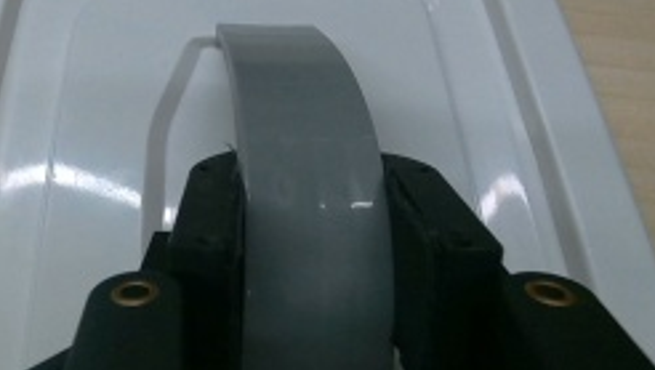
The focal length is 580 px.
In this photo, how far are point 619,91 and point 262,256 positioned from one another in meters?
0.128

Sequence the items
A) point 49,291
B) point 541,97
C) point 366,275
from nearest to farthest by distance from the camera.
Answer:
point 366,275 < point 49,291 < point 541,97

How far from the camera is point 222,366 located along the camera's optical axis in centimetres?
7.4

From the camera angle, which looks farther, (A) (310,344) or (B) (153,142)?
(B) (153,142)

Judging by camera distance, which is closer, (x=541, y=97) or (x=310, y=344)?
(x=310, y=344)

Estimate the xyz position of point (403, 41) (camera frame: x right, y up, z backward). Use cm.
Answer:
(2.1, 4.1, -16.8)

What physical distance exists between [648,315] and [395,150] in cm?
6.9

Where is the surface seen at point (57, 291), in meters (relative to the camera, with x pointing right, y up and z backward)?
(-0.067, -0.027, -0.138)

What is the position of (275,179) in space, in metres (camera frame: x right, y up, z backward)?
(-0.008, 0.001, -0.088)

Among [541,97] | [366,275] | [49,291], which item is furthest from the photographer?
[541,97]

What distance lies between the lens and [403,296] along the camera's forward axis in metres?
0.083

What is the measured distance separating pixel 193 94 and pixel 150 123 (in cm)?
1.4

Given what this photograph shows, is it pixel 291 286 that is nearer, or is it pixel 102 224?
pixel 291 286

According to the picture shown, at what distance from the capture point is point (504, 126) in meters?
0.161

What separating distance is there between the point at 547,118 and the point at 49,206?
132mm

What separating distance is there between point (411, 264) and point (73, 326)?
9.4cm

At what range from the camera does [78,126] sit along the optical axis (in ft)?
0.503

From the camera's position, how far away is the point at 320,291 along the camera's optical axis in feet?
0.271

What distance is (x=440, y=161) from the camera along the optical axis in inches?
6.16

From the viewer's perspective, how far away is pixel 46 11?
0.167 m

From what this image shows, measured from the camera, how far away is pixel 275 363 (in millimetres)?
81

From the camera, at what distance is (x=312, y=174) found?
0.089 m

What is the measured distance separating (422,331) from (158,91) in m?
0.110
